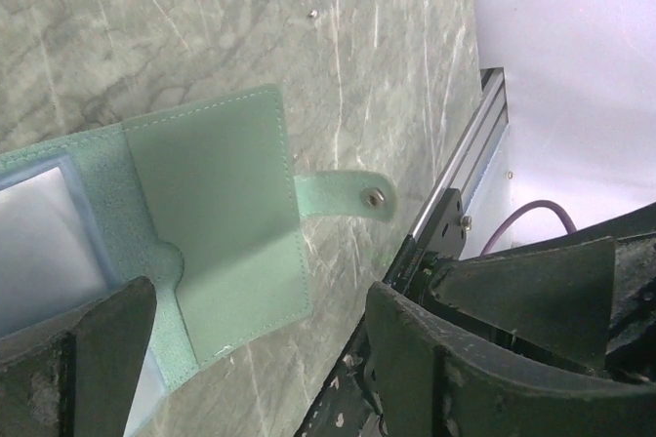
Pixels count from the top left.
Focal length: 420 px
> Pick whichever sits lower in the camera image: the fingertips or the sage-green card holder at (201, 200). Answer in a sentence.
The fingertips are lower in the camera image.
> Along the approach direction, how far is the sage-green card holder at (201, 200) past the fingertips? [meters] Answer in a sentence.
In the pointing direction, the distance still to close between the jaws and the sage-green card holder is 0.030 meters.
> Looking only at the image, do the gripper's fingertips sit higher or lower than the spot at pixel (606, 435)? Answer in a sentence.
The gripper's fingertips are higher in the image.
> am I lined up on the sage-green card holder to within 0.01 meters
Nope.
